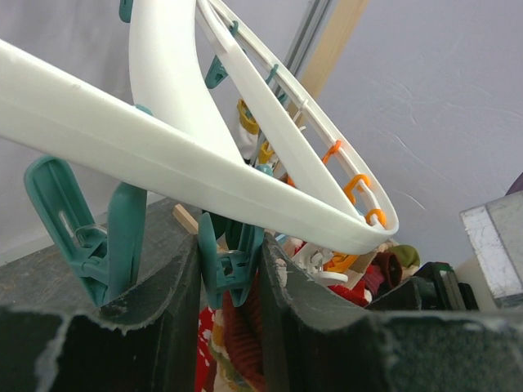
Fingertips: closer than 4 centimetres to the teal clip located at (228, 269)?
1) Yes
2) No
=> 1
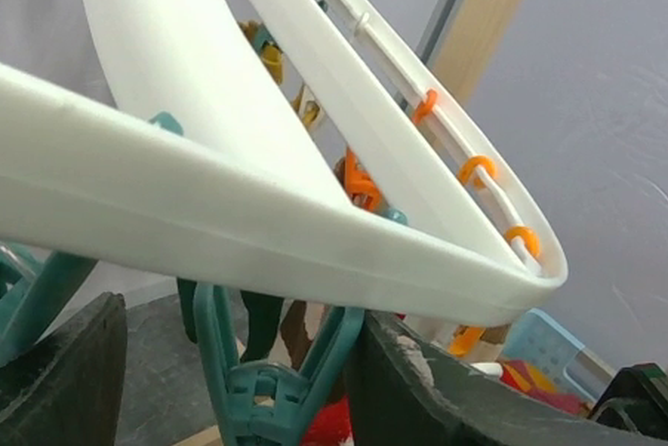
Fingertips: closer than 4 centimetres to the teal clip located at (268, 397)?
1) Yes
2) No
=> 1
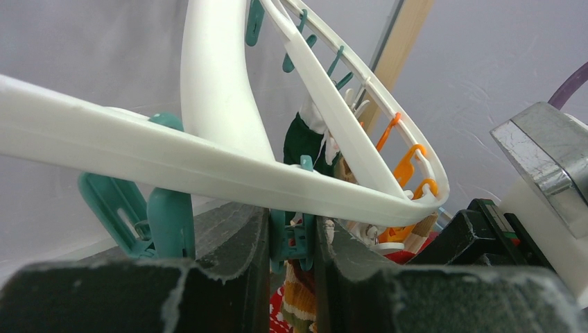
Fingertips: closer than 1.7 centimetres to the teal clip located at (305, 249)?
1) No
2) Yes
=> 1
